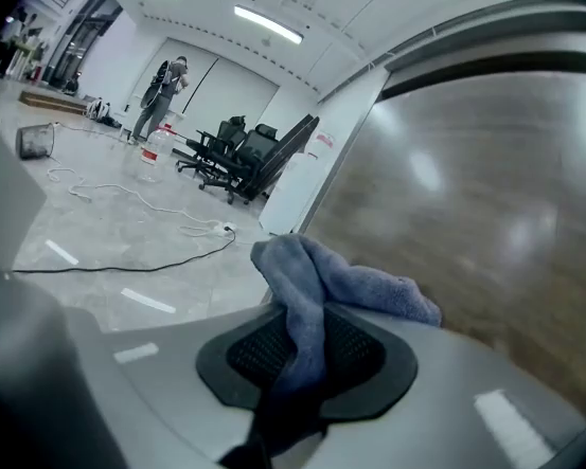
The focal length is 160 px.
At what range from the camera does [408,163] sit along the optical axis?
91 mm

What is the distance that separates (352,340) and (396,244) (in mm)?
61

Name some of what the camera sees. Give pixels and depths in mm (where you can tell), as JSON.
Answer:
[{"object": "person", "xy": [163, 96]}, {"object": "cloth", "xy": [329, 286], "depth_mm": 101}, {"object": "brown door", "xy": [498, 222]}]

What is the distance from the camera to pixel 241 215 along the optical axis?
159.2 centimetres

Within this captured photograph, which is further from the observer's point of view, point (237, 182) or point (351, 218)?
point (237, 182)

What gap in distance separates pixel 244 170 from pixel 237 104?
2369mm

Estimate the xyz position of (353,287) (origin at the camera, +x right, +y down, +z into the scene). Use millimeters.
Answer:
(37, 34, 93)

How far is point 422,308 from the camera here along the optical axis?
69 mm

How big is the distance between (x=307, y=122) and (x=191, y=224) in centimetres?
219.0

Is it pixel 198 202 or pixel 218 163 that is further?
pixel 218 163

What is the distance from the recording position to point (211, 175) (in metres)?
2.255

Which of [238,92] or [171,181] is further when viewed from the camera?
[238,92]

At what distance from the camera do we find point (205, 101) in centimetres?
257.6

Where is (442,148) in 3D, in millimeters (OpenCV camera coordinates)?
(95, -55, 68)

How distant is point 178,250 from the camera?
69.5 centimetres

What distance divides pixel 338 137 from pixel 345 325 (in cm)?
170.0

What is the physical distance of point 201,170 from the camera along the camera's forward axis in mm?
2059

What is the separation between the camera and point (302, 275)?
0.344ft
